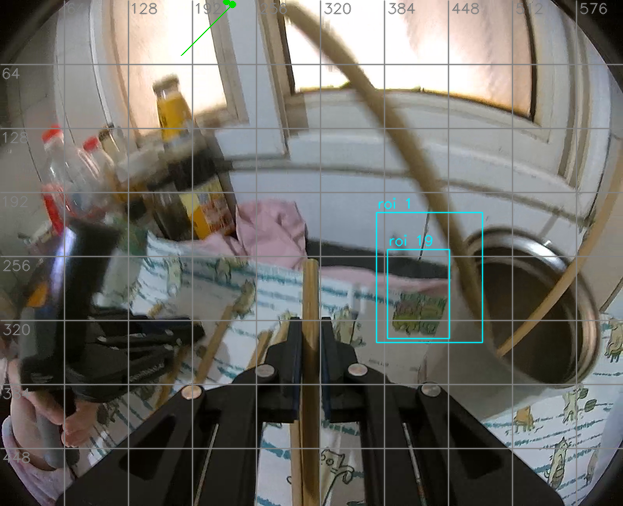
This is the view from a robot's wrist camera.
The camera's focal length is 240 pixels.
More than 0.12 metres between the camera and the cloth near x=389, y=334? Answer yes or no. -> Yes
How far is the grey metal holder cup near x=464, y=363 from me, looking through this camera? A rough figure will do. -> ~0.07 metres
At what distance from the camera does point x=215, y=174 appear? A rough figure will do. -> ~0.27 metres
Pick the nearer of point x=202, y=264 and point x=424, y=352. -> Point x=424, y=352
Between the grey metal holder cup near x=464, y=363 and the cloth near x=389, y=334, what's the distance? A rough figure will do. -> ~0.12 metres
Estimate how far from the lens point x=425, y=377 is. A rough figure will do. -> ~0.12 metres
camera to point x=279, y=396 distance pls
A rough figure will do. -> ~0.07 metres
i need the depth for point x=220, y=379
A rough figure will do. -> ~0.18 metres
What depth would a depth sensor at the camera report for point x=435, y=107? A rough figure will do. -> ~0.20 metres
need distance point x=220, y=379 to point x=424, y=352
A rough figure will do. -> ~0.17 metres
